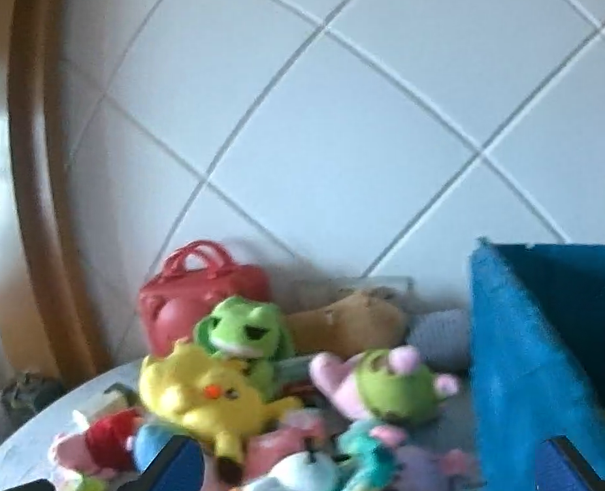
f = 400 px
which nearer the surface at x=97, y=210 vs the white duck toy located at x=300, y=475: The white duck toy located at x=300, y=475.
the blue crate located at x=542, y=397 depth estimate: 192 millimeters.
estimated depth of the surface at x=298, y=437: 521 millimeters.
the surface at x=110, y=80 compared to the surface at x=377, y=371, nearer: The surface at x=377, y=371.
